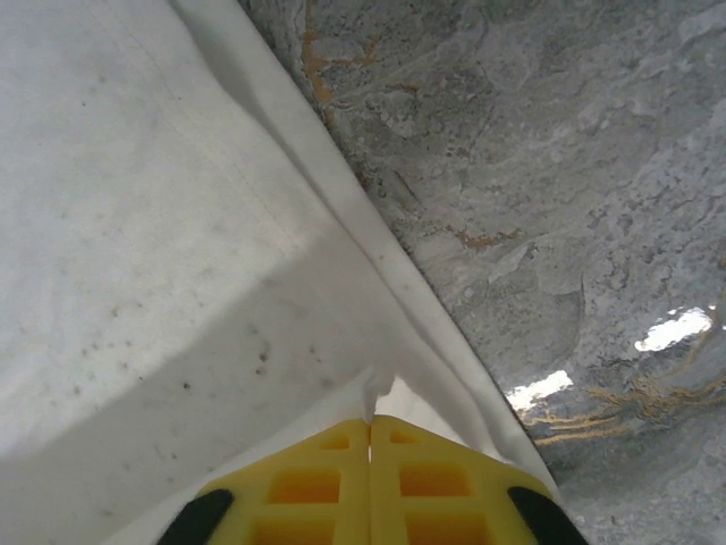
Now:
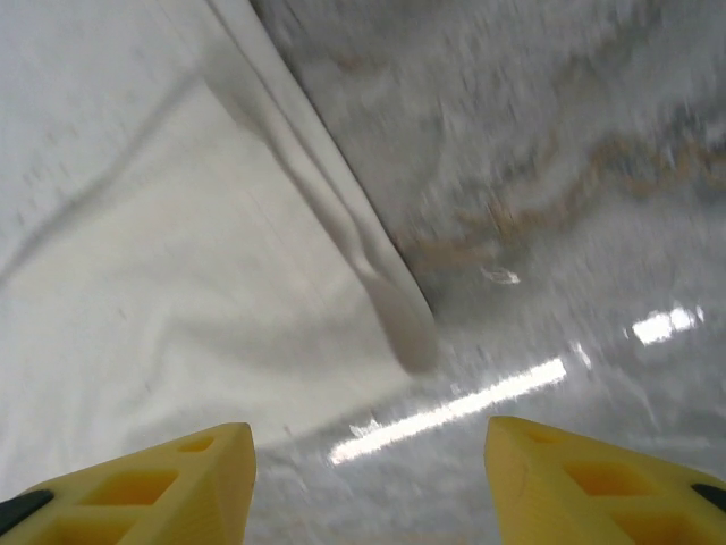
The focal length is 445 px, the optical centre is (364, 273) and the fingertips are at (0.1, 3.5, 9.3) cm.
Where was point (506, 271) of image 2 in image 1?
[649, 445]
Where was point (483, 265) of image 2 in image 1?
[623, 438]
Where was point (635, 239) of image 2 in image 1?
out of view
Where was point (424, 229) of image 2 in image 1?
[556, 406]
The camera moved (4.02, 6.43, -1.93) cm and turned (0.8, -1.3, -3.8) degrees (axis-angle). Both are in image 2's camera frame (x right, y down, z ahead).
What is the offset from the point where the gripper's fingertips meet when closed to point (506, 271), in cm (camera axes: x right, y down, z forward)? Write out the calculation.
Match in image 1: (649, 445)
Lens distortion: small
With the camera's turn undone = (649, 445) rotated by (-0.8, 1.3, 3.8) degrees = (653, 474)
Shift in y = 474 - 271 = 203 px
Pixels from centre = 474 - 273 = 201 px
Depth = (focal length * move down - pixels from centre * move ahead) / shift = (445 * 6.43 - 201 * (-1.93)) / 203 = (2861.35 - (-387.93)) / 203 = 3249.28 / 203 = 16.0 cm
Right of the camera = (x - centre x) * depth / focal length = (506 - 364) * 16.0 / 445 = 5.1 cm
Down from the camera = (y - centre y) * depth / focal length = (271 - 273) * 16.0 / 445 = -0.1 cm
Offset = (right, down, depth) - fingertips = (5.1, -0.1, 16.0) - (0.1, 3.5, 9.3) = (5.0, -3.6, 6.7) cm
Between the fingers? no
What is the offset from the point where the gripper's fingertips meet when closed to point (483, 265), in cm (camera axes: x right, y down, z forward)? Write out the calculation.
Match in image 1: (623, 438)
Lens distortion: small
With the camera's turn undone = (623, 438) rotated by (-0.8, 1.3, 3.8) degrees = (626, 465)
Shift in y = 465 - 265 = 200 px
Pixels from centre = 465 - 273 = 192 px
Depth = (focal length * move down - pixels from centre * move ahead) / shift = (445 * 6.43 - 192 * (-1.93)) / 200 = (2861.35 - (-370.56)) / 200 = 3231.91 / 200 = 16.2 cm
Right of the camera = (x - centre x) * depth / focal length = (483 - 364) * 16.2 / 445 = 4.3 cm
Down from the camera = (y - centre y) * depth / focal length = (265 - 273) * 16.2 / 445 = -0.3 cm
Offset = (right, down, depth) - fingertips = (4.3, -0.3, 16.2) - (0.1, 3.5, 9.3) = (4.2, -3.8, 6.9) cm
Between the fingers? no
